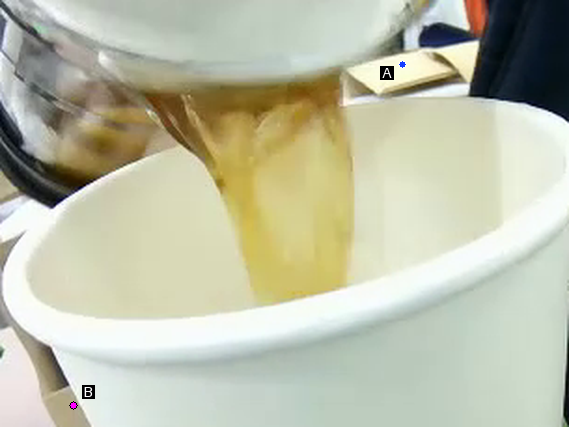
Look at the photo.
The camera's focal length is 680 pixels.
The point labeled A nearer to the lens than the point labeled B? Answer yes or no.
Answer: No.
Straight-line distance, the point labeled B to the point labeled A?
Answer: ~146.6 centimetres.
